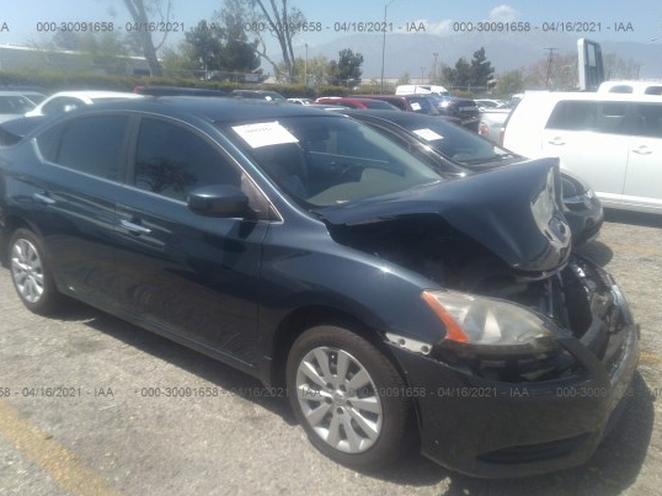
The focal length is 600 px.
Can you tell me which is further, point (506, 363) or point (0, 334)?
point (0, 334)

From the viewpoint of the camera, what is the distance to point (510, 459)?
7.86 ft

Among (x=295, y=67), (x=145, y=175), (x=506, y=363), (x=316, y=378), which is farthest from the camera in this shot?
(x=295, y=67)

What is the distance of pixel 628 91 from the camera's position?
50.3 feet

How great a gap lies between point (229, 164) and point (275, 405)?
1.35 metres

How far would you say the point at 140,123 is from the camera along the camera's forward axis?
147 inches

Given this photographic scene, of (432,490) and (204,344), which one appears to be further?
(204,344)

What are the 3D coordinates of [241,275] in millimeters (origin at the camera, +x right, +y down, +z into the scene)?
(-445, 135, 3009)

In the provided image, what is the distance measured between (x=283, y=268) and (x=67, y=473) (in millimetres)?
1343

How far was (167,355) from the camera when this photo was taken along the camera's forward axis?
3.98 metres

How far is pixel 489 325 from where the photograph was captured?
7.84 feet

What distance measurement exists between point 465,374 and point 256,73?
4614cm

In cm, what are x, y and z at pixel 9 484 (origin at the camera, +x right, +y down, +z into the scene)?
(-142, 104, 268)

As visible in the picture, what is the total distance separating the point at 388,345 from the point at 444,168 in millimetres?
3664

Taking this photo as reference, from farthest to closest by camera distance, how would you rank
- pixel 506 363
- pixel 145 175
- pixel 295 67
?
pixel 295 67 → pixel 145 175 → pixel 506 363

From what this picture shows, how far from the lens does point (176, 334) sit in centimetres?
346

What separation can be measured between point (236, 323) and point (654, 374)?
2.57 m

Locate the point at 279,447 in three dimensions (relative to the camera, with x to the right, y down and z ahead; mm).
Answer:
(-250, 978, 2959)

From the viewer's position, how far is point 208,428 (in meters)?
3.11

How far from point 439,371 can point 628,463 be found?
118 centimetres

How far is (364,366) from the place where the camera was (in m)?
2.60

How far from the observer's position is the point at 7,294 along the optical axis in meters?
5.04

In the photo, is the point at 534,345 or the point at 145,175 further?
the point at 145,175
